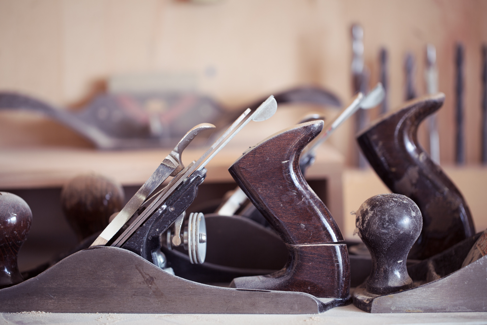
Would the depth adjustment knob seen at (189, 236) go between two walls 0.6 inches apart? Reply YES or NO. NO
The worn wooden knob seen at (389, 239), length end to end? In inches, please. Approximately 2.5 inches
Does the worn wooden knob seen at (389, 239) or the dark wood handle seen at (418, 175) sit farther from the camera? The dark wood handle
